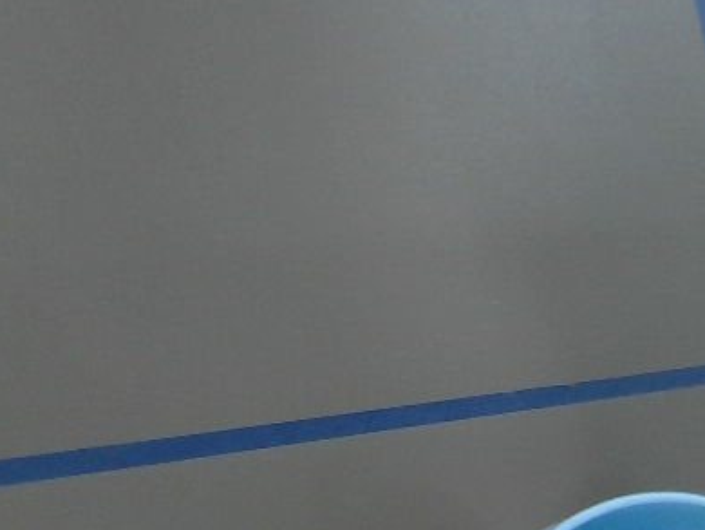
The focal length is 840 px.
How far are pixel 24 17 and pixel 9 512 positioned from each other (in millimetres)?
212

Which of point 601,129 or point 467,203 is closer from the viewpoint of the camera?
point 467,203

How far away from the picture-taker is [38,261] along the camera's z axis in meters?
0.361

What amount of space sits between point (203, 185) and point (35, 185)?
0.228 feet

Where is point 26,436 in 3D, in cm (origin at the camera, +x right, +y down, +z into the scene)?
(-12.8, 6.7, 34.3)

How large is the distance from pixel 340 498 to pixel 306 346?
67mm

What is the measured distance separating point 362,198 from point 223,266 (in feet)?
0.244

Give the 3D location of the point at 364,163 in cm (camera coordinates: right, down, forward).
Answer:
(0.6, -4.9, 40.9)

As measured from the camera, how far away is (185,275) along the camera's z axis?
0.374m

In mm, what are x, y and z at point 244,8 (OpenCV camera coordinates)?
(-52, -126, 414)

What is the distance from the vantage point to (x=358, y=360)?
0.384 metres

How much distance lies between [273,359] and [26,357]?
100 mm

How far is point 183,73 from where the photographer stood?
397 millimetres

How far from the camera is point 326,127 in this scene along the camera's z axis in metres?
0.409

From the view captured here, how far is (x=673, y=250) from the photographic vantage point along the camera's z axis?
44.0cm

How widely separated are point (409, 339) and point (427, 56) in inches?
5.86

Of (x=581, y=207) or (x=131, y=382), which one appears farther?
(x=581, y=207)

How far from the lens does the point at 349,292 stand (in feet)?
1.281

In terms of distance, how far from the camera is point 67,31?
38.9 centimetres

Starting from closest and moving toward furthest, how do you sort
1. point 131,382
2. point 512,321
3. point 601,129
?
point 131,382, point 512,321, point 601,129

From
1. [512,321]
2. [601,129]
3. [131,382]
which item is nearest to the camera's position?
[131,382]

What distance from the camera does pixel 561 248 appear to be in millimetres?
424

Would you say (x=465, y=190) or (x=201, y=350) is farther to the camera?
(x=465, y=190)
